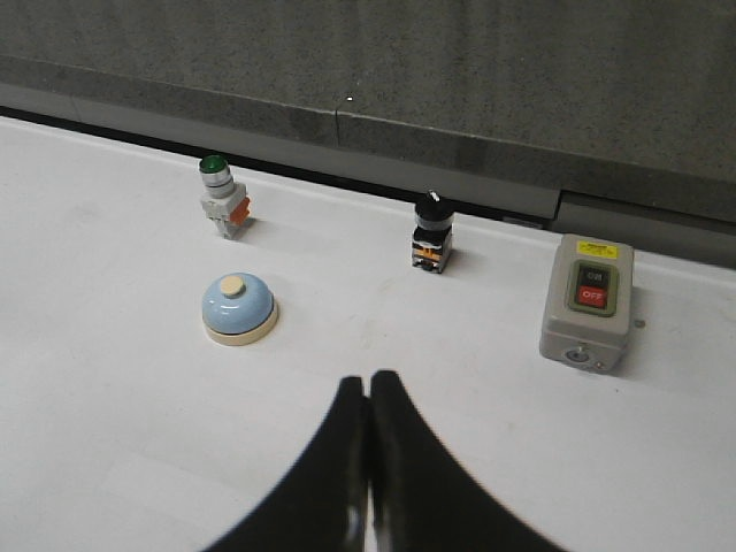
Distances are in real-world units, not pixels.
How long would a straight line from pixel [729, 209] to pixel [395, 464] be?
494 millimeters.
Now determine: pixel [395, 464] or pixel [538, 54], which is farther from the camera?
Pixel [538, 54].
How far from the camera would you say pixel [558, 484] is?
381 millimeters.
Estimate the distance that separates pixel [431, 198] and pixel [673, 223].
220 millimeters.
